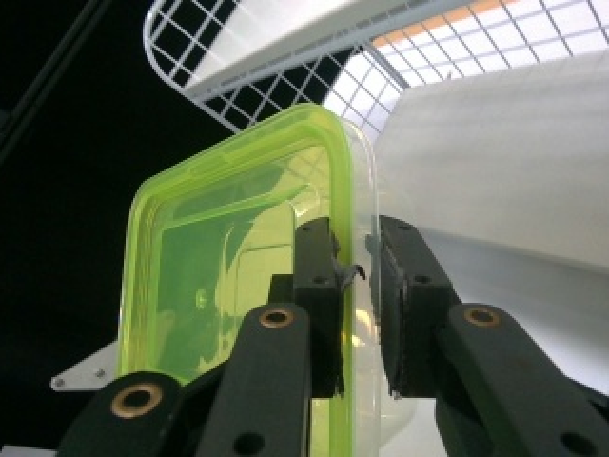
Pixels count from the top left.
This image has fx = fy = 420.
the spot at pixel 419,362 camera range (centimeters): 7.8
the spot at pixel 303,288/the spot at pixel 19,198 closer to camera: spot at pixel 303,288
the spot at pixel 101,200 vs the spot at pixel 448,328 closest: spot at pixel 448,328
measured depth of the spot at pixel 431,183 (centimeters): 34.0
